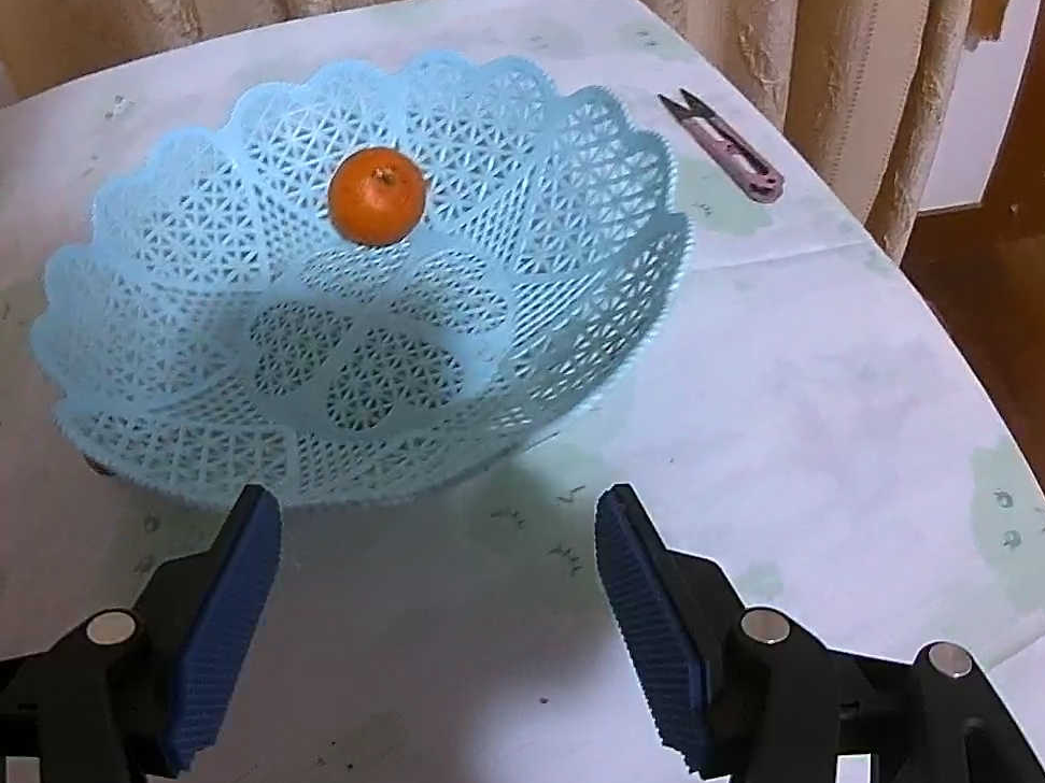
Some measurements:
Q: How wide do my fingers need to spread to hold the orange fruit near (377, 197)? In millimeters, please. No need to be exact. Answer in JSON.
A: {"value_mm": 37}
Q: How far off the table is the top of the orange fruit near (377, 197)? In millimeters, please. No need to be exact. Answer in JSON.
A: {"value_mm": 36}
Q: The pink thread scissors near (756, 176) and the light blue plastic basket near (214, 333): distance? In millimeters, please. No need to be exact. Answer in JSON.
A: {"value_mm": 235}
